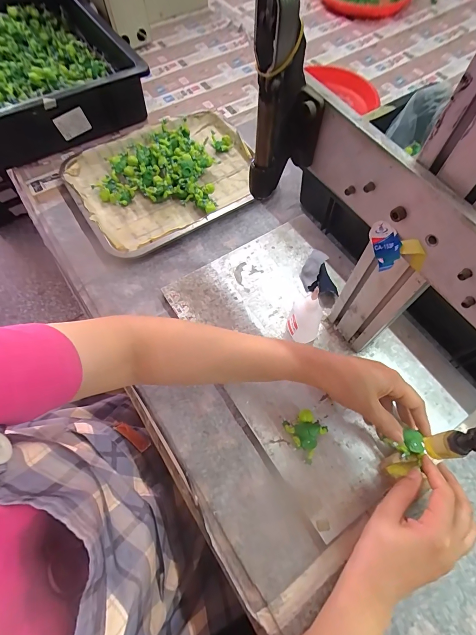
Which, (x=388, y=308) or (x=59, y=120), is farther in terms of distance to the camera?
(x=59, y=120)

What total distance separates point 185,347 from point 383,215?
20.8cm

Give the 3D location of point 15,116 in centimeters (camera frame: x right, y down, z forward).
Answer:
(-35.5, -32.2, 53.4)

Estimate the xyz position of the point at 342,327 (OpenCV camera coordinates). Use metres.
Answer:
(0.131, 0.012, 0.399)

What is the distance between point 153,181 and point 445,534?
554 mm

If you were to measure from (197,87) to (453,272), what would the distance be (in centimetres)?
68.3

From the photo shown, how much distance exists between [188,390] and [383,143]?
31.8 cm

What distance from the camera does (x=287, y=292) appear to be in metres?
0.437

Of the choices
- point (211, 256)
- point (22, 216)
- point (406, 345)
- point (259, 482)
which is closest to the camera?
point (259, 482)

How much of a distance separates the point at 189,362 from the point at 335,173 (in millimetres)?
217

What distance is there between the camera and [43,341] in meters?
0.260

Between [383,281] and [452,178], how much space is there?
0.112 metres

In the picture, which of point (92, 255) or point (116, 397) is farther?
point (116, 397)

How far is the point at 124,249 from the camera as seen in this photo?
0.472 metres

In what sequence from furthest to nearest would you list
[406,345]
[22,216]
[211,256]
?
[22,216]
[211,256]
[406,345]

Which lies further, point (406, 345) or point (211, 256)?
point (211, 256)

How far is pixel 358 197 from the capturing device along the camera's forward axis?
25.6cm

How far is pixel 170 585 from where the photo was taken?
391 mm

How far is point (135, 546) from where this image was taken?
30.6cm

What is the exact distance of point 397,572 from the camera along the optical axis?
0.256 meters

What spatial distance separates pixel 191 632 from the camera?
398mm

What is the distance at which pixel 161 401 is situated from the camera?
0.391 m

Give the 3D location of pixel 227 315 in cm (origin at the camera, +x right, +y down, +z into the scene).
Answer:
(-1.3, -0.3, 42.4)
